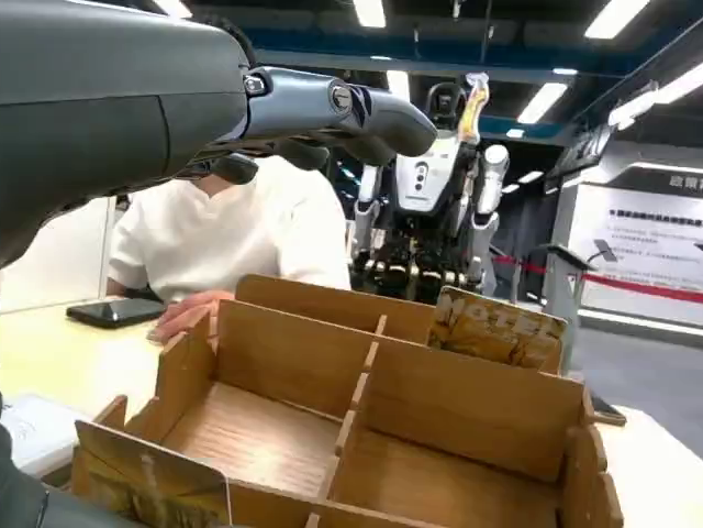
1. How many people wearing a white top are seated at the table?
There is one person in a white top.
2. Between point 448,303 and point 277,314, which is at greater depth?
point 277,314
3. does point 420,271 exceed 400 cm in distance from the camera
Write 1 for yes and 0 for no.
0
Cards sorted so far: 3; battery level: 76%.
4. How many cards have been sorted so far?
3 cards have been sorted so far.
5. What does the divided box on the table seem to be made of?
Wood
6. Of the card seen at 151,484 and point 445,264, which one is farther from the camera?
point 445,264
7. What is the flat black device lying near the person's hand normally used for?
Making calls and using apps
